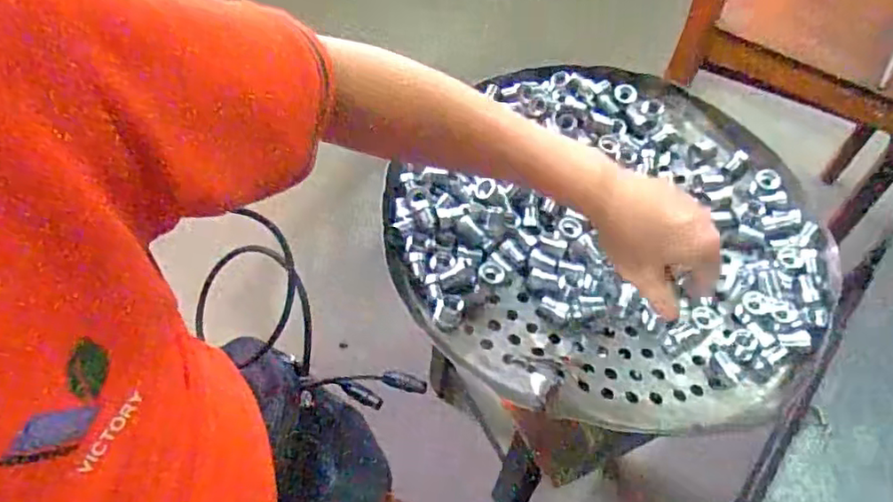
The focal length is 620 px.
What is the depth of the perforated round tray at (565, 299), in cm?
54.0
